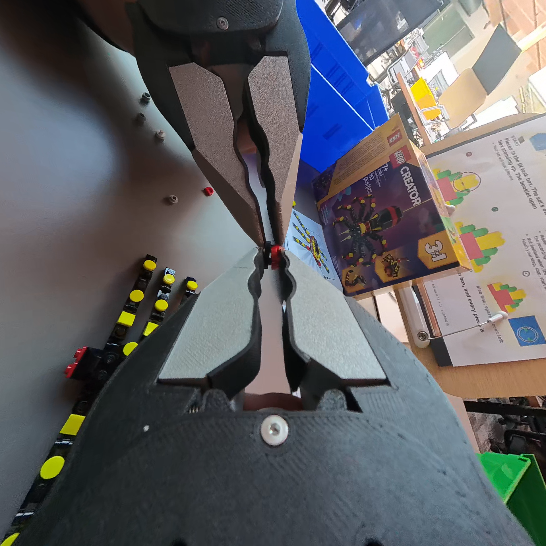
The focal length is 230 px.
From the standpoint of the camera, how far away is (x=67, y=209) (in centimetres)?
15.3

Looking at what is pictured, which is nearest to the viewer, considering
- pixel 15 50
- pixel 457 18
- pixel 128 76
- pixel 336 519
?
pixel 336 519

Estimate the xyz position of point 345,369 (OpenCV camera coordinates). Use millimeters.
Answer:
(21, 28, 67)

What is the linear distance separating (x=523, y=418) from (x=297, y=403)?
378.6cm

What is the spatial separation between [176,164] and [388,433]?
24.8 cm

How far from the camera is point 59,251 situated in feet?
0.471

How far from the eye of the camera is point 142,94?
0.724ft

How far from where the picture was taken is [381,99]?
1.452 feet

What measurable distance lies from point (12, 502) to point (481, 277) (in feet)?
1.410

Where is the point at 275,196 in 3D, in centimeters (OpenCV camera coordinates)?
(0.1, -4.3, 12.8)

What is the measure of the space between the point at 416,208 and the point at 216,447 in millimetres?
283

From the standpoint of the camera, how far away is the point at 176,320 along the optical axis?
3.26 inches

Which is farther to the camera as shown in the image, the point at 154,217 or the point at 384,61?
the point at 384,61

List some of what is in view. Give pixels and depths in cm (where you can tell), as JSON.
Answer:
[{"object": "red stud", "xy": [208, 190]}, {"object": "purple set box", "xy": [384, 221], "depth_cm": 27.4}, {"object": "open instruction booklet", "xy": [307, 245], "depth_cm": 28.9}]

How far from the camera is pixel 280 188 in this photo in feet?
0.422

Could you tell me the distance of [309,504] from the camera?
40 millimetres

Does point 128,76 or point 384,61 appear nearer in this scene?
point 128,76

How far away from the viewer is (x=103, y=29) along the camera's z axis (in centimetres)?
18.7
